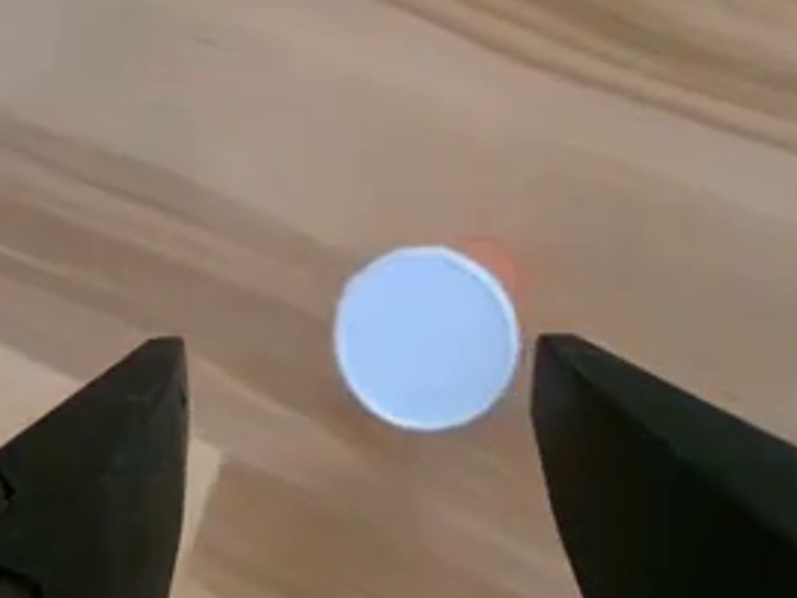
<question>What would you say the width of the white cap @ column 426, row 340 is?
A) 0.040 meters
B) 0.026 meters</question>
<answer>B)</answer>
